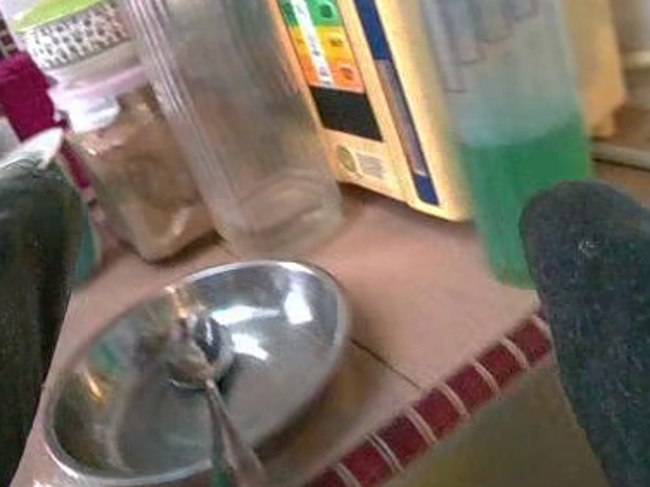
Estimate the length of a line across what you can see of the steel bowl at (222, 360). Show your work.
Actual size ≈ 15.6 cm
Endpoints: (50, 452), (343, 297)
Size in the image = √((343 − 50)² + (452 − 297)²) = 331 px
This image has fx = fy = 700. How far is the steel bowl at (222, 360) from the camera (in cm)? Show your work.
Depth = focal length × actual size / size in the image = 700 × 15.6 / 331 = 33.0 cm
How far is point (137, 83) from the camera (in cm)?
47.5
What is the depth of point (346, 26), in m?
0.377
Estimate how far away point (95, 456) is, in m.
0.332
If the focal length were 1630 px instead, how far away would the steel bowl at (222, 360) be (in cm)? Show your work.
Depth = focal length × actual size / size in the image = 1630 × 15.6 / 331 = 76.8 cm
